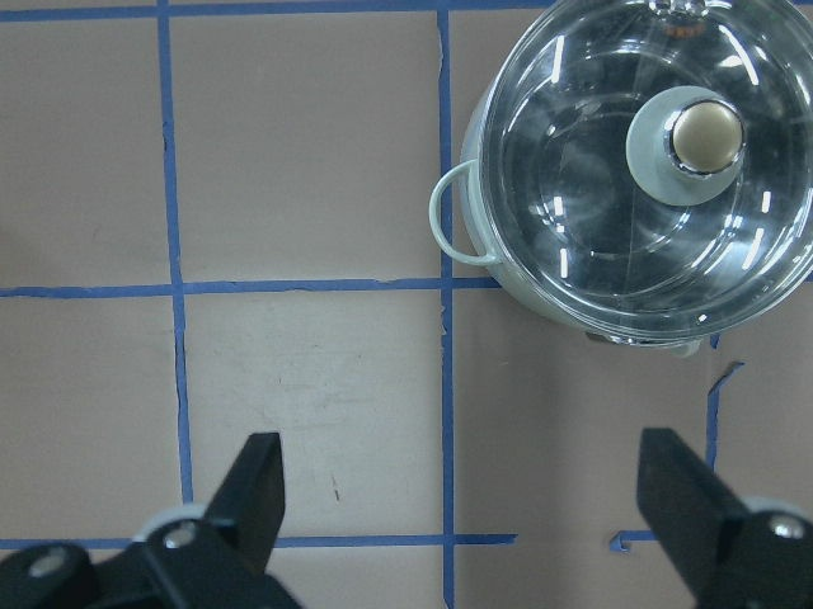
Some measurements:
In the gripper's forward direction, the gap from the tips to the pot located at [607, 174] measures 33.8 cm.
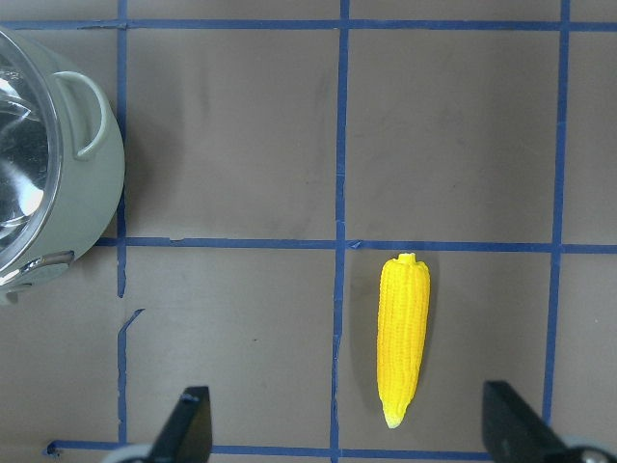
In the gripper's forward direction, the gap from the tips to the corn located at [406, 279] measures 29.2 cm.
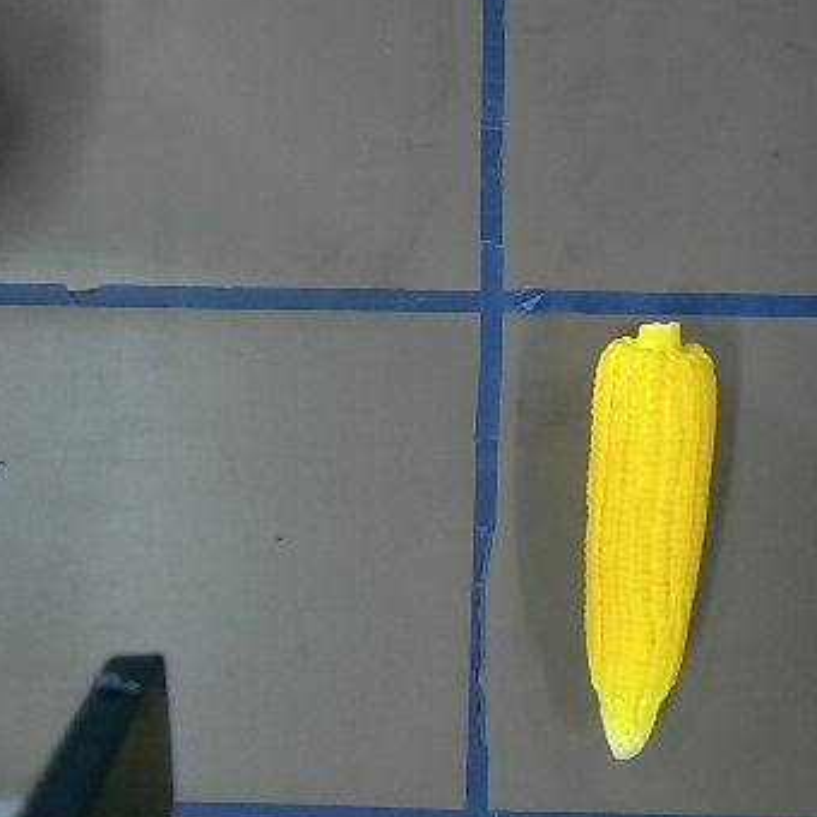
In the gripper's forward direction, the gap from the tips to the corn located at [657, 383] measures 29.0 cm.
